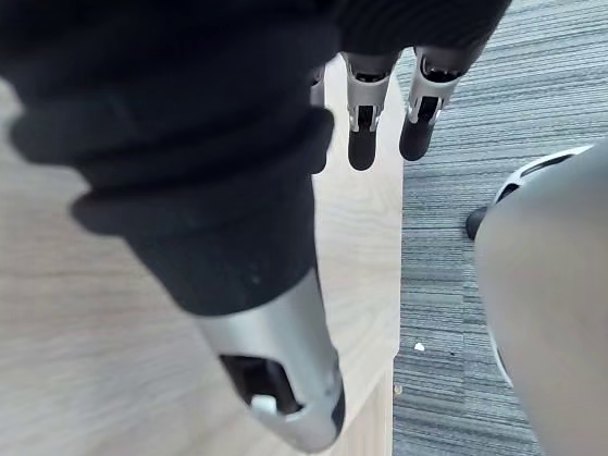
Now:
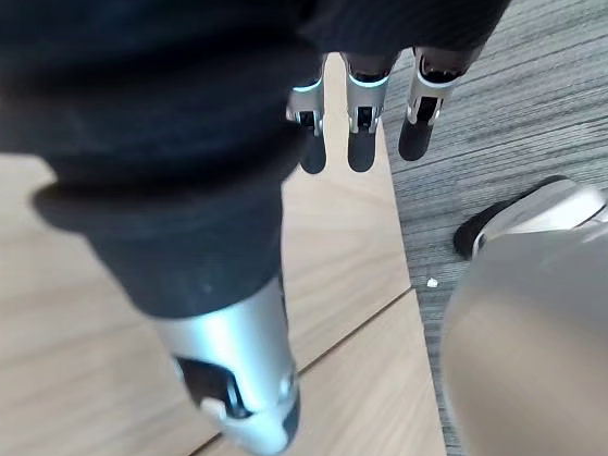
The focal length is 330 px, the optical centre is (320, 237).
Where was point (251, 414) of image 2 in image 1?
on the gripper
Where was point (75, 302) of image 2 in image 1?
[107, 440]
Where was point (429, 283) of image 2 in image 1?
[416, 346]
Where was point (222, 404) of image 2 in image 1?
on the gripper
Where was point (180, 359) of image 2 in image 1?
on the gripper
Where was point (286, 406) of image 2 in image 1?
on the gripper
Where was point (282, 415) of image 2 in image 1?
on the gripper
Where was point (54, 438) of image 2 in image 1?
out of view
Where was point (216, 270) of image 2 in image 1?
on the gripper
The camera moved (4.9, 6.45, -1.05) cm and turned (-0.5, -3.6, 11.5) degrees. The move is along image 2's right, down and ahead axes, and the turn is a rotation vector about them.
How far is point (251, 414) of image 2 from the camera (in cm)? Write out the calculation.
In image 1: it moves with the camera, so can't triangulate
Depth by eye: about 7.4 cm
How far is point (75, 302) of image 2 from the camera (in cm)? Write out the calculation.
In image 1: (107, 440)
Lens distortion: small
With the camera's turn undone = (107, 440) rotated by (0.5, 3.6, -11.5) degrees = (178, 464)
Shift in y = 464 - 302 = 162 px
Pixels from centre = 464 - 237 = 227 px
Depth = (focal length * move down - pixels from centre * move ahead) / shift = (330 * 6.45 - 227 * (-1.05)) / 162 = (2128.5 - (-238.35)) / 162 = 2366.85 / 162 = 14.6 cm
